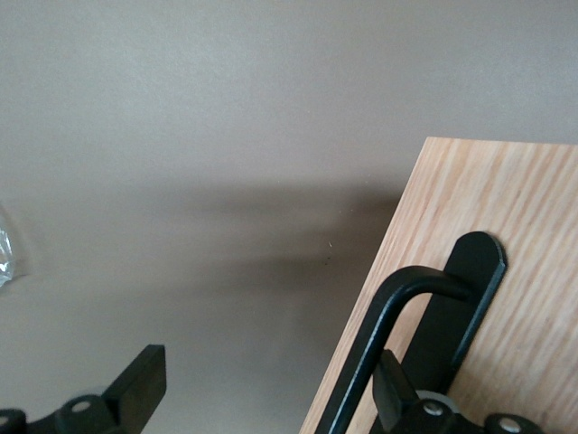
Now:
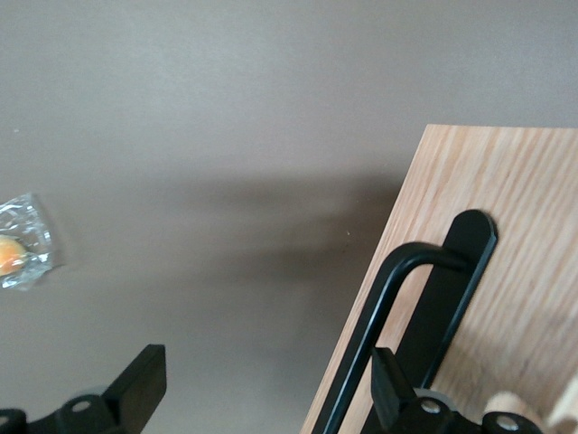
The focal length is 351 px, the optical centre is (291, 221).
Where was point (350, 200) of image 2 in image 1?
[333, 210]
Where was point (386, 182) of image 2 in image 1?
[370, 192]
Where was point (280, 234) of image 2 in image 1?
[259, 245]
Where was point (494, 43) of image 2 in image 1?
[482, 52]
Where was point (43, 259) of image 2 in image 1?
[3, 269]
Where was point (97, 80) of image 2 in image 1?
[66, 81]
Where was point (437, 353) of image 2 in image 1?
moved
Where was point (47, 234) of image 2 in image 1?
[7, 242]
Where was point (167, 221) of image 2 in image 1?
[139, 229]
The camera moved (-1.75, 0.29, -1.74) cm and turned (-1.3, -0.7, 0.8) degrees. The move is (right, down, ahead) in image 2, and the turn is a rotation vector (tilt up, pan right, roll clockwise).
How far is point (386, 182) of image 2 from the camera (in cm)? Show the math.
Match in image 1: (370, 192)
Lens distortion: small
Corrected for the turn = (370, 192) rotated by (1.3, 0.7, -0.8) degrees = (374, 183)
Disparity in x = 374 − 386 = -12 px
Pixels from centre = 374 − 291 = 83 px
Depth = (focal length × move right − pixels from centre × move ahead) ÷ disparity = (351 × (-1.75) − 83 × (-1.74)) ÷ (-12) = (-614.25 − (-144.42)) ÷ (-12) = -469.83 ÷ (-12) = 39.2 cm
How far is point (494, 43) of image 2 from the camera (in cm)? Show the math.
Match in image 1: (482, 52)
Lens distortion: small
Corrected for the turn = (482, 52) rotated by (1.3, 0.7, -0.8) degrees = (487, 38)
Disparity in x = 487 − 494 = -7 px, too small to triangulate
Estimated depth ≈ 37.2 cm
